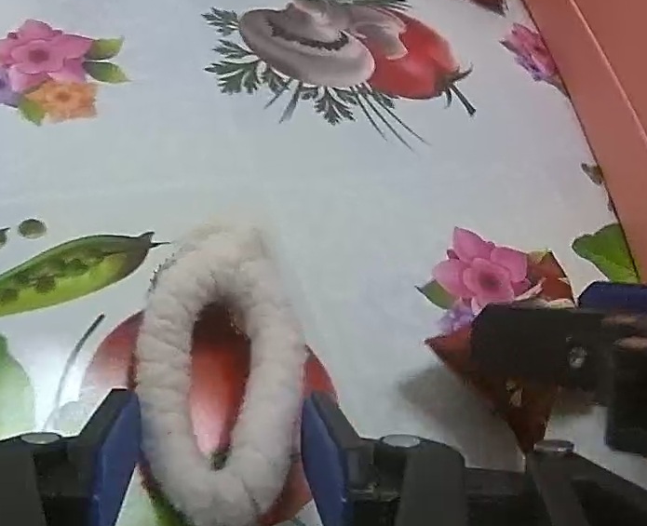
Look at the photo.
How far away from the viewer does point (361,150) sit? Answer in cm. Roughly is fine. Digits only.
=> 26
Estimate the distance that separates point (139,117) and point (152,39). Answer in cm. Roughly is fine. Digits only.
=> 4
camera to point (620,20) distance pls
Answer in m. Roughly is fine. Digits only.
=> 0.29
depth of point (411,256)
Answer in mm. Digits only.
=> 234
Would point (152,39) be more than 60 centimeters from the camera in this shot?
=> No
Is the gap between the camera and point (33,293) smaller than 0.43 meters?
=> Yes
